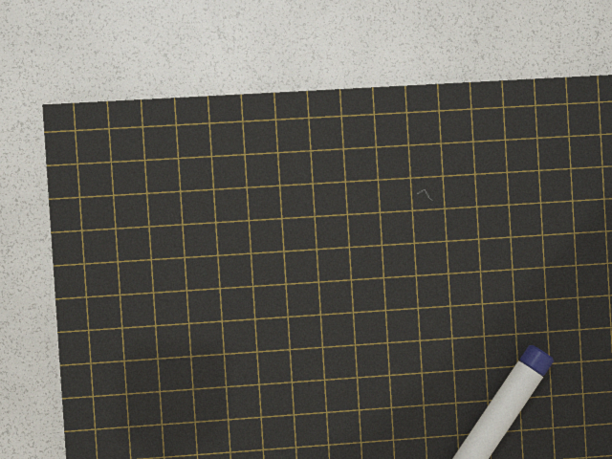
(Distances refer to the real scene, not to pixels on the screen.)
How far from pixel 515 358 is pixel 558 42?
15.7 centimetres

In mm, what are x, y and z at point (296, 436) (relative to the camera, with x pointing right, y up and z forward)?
(-4, -100, 263)

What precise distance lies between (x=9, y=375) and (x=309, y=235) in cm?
15.9

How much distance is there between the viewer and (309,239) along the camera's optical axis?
26.2 centimetres

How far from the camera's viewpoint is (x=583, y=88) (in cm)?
26.6

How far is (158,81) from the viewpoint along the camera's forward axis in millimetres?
261

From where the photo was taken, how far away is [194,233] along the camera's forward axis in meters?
0.260

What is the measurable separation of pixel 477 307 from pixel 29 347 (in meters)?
0.217

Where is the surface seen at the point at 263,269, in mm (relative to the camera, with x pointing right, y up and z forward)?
(-20, -19, 261)

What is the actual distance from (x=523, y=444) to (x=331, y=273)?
126 mm

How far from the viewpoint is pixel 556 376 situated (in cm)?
26.7

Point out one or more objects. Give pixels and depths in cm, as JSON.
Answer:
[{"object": "marker", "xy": [506, 404], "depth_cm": 25.4}]

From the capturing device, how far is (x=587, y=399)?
26.8 centimetres

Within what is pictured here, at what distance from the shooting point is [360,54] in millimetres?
265

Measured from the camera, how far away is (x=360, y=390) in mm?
264
